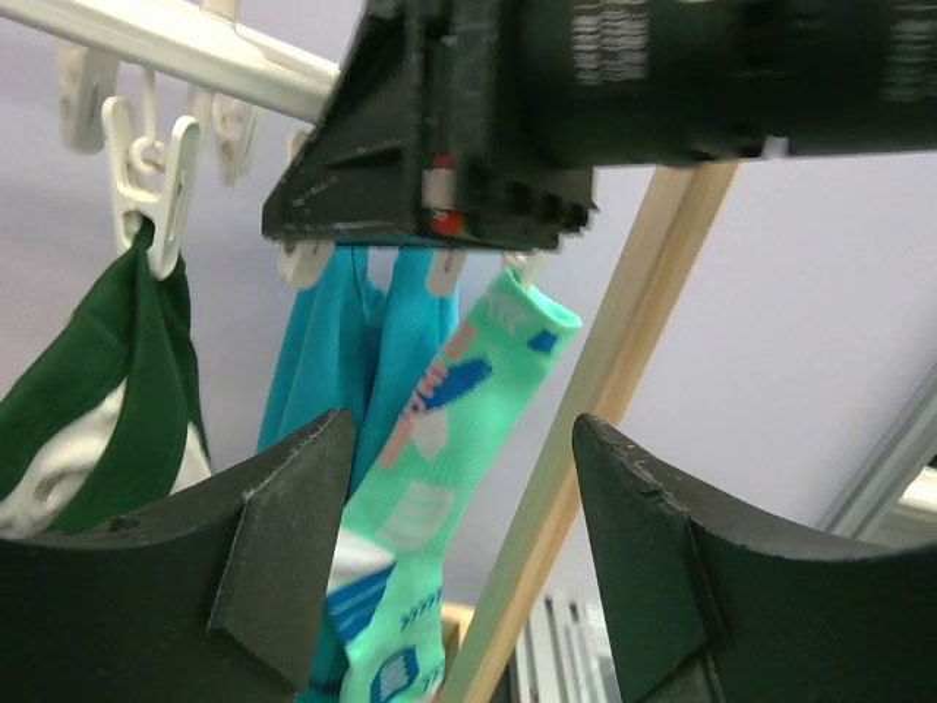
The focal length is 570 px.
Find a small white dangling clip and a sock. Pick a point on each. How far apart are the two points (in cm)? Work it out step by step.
Small white dangling clip: at (135, 157), depth ≈ 17.5 cm
Sock: at (486, 374), depth ≈ 31.6 cm
Gap across the image ≈ 13.3 cm
Depth gap = 31.6 - 17.5 = 14.1 cm
Total distance = √(gap across the image² + depth gap²) = √(13.3² + 14.1²) = 19.4 cm
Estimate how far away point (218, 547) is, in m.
0.071
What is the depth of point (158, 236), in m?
0.183
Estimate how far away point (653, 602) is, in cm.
9.0
